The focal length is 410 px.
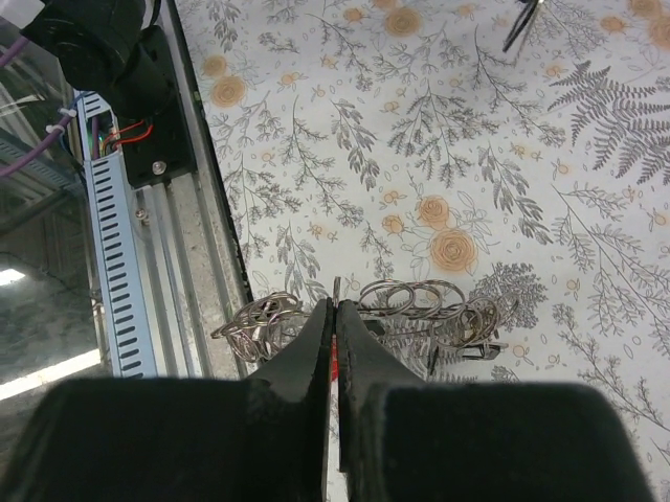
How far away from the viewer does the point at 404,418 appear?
32 mm

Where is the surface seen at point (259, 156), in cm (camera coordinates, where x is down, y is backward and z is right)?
(-10.0, -41.0, -8.0)

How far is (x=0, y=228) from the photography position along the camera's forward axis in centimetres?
43.4

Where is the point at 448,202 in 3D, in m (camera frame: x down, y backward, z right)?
(-0.048, -0.371, 0.099)

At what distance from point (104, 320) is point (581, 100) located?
1.623 feet

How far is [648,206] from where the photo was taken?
34.7 cm

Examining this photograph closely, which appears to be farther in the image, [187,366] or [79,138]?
[79,138]

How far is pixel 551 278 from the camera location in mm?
340

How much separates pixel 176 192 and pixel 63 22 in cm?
16.1

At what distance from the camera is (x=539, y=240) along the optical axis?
35.1 cm

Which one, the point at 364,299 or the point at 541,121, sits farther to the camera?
the point at 541,121

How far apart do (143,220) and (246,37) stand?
235 mm

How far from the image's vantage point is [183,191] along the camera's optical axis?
0.410m

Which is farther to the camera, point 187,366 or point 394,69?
point 394,69

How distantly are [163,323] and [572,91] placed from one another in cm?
44.1

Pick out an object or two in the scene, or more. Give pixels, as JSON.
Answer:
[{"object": "keyring", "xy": [418, 303]}]

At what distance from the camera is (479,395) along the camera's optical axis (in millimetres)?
34

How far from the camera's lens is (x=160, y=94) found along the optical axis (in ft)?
1.364
